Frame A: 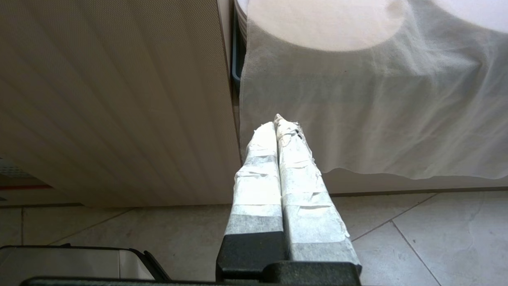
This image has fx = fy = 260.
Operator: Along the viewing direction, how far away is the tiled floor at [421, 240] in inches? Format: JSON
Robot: {"result_in": 27.0}
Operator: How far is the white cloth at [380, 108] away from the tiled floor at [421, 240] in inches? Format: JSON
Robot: {"result_in": 20.6}
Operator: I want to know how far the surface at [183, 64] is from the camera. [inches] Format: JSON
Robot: {"result_in": 11.0}
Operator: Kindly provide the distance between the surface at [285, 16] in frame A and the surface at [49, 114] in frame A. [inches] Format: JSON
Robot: {"result_in": 13.7}
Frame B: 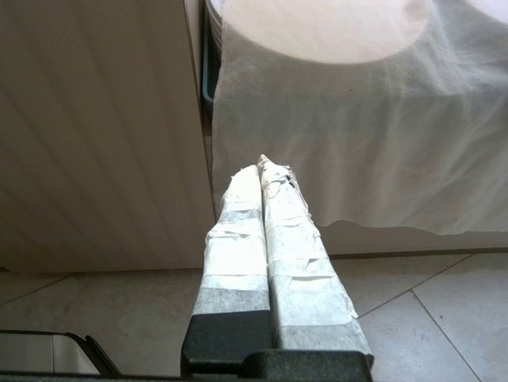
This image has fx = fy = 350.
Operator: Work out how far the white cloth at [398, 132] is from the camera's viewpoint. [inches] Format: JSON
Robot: {"result_in": 14.6}
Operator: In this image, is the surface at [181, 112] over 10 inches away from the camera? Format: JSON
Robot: {"result": true}
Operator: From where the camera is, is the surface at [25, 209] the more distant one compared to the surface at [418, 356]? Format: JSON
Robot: {"result": false}
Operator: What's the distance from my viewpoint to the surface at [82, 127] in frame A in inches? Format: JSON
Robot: {"result_in": 15.1}
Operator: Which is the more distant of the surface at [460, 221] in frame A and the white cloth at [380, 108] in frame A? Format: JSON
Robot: {"result": "surface at [460, 221] in frame A"}
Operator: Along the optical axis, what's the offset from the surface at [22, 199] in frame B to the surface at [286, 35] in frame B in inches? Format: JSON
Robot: {"result_in": -4.2}
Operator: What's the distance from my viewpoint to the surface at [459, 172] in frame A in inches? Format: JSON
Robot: {"result_in": 21.3}
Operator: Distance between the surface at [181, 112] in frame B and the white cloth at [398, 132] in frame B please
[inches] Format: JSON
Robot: {"result_in": 8.9}
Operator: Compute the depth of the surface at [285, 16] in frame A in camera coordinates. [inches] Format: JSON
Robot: {"result_in": 13.5}
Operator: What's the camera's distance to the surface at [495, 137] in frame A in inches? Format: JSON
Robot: {"result_in": 17.4}
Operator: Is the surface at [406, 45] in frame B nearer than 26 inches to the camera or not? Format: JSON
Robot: {"result": true}
